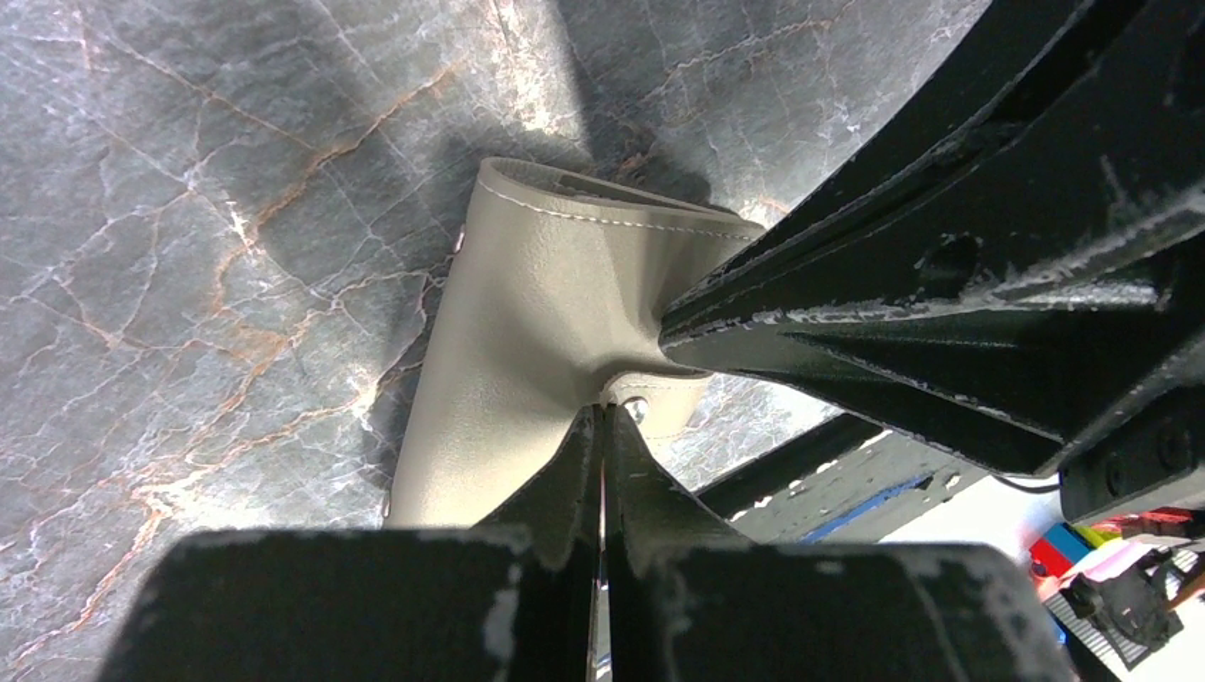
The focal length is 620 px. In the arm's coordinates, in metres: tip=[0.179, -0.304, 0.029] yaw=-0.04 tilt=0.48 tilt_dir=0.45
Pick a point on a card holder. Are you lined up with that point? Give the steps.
Card holder: pixel (547, 306)
Spot straight below the gripper: (568, 362)
Error right in the picture ≈ -0.010 m
Error up in the picture ≈ 0.034 m
Picture right, in the arm's axes = (cos(yaw), sin(yaw)) = (cos(-0.04), sin(-0.04)) = (0.999, -0.040)
Picture up, in the arm's axes = (-sin(yaw), cos(yaw)) = (0.040, 0.999)
Move = error right × picture right + error up × picture up = -0.010 × (0.999, -0.040) + 0.034 × (0.040, 0.999) = (-0.009, 0.034) m
New position = tip + move = (0.179, -0.304) + (-0.009, 0.034) = (0.170, -0.270) m
Length of the move = √((-0.009)² + 0.034²) = 0.035 m
Lined up (within 0.02 m)? 0.035 ≥ 0.02, so no
